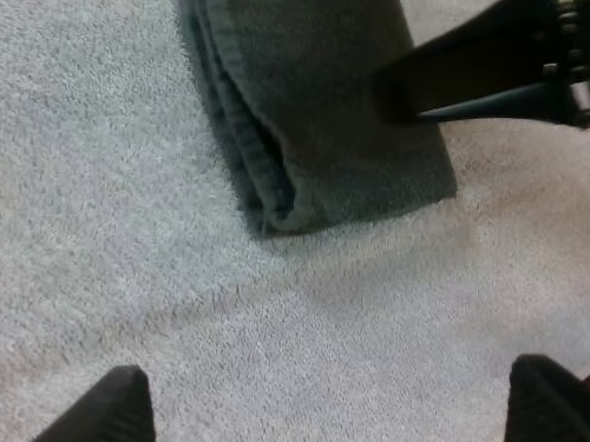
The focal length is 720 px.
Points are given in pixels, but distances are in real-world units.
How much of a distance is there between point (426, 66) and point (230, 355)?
15.0cm

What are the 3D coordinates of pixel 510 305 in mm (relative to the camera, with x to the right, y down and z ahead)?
(132, 52, 443)

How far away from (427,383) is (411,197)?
10.1 cm

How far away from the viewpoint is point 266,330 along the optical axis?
13.19 inches

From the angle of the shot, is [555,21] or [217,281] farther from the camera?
[217,281]

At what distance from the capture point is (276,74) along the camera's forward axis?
366mm

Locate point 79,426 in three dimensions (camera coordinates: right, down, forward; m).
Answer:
(-0.024, 0.023, 0.081)

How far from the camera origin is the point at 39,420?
0.266 meters

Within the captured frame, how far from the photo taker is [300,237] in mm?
362

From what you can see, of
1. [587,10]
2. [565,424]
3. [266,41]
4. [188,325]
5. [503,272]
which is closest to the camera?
[565,424]

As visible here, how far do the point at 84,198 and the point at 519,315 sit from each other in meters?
0.277

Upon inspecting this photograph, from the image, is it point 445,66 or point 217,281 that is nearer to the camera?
point 445,66

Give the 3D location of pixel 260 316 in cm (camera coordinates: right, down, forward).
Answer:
(-1.6, 4.5, 33.5)

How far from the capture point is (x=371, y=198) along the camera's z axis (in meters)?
0.379

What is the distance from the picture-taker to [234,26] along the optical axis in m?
0.359

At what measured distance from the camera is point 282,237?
35.6cm

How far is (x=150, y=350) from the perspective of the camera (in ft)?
0.982

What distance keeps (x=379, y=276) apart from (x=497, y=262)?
10.1cm

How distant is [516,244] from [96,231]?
27.8 cm

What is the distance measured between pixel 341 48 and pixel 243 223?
121mm

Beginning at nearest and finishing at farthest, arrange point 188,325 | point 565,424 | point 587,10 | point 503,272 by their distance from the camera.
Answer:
point 565,424 → point 587,10 → point 188,325 → point 503,272

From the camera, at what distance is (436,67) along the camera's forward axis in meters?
0.279

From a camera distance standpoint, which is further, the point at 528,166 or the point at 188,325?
the point at 528,166
